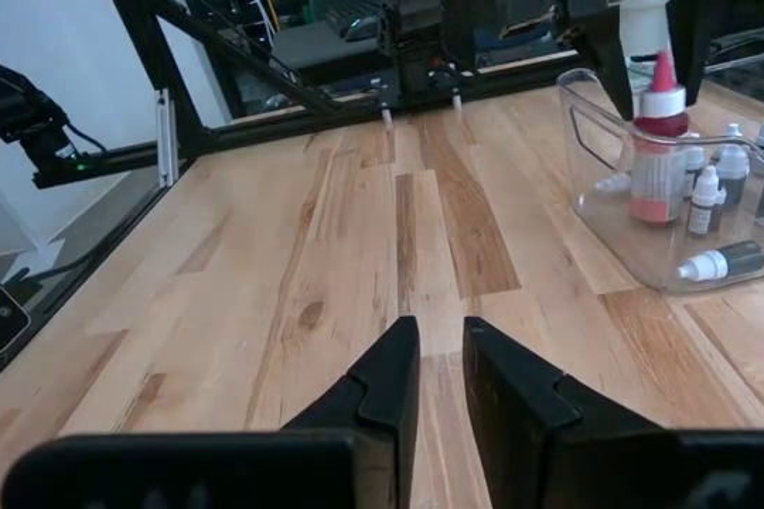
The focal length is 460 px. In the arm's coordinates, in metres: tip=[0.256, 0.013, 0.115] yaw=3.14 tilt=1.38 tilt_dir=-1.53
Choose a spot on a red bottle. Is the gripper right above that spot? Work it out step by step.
Red bottle: pixel (658, 161)
Going straight down, the gripper lands: below the picture
Error right in the picture: about 0.138 m
Error up in the picture: about 0.176 m
Picture right, in the arm's axes = (cos(yaw), sin(yaw)) = (cos(3.14), sin(3.14)) = (-1.000, 0.002)
Picture up, in the arm's axes = (-sin(yaw), cos(yaw)) = (-0.002, -1.000)
Move = error right * picture right + error up * picture up = 0.138 * (-1.000, 0.002) + 0.176 * (-0.002, -1.000) = (-0.138, -0.176) m
Target = tip + move = (0.256, 0.013) + (-0.138, -0.176) = (0.118, -0.163) m
Length of the move = sqrt((-0.138)^2 + (-0.176)^2) = 0.224 m
Lined up (within 0.02 m)? 0.224 >= 0.02, so no
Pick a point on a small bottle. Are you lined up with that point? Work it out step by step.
Small bottle: pixel (706, 191)
Going straight down, the gripper lands: below the picture
Error right in the picture: about 0.167 m
Error up in the picture: about 0.173 m
Picture right, in the arm's axes = (cos(yaw), sin(yaw)) = (cos(3.14), sin(3.14)) = (-1.000, 0.002)
Picture up, in the arm's axes = (-sin(yaw), cos(yaw)) = (-0.002, -1.000)
Move = error right * picture right + error up * picture up = 0.167 * (-1.000, 0.002) + 0.173 * (-0.002, -1.000) = (-0.167, -0.173) m
Target = tip + move = (0.256, 0.013) + (-0.167, -0.173) = (0.089, -0.160) m
Length of the move = sqrt((-0.167)^2 + (-0.173)^2) = 0.240 m
Lined up (within 0.02 m)? 0.240 >= 0.02, so no
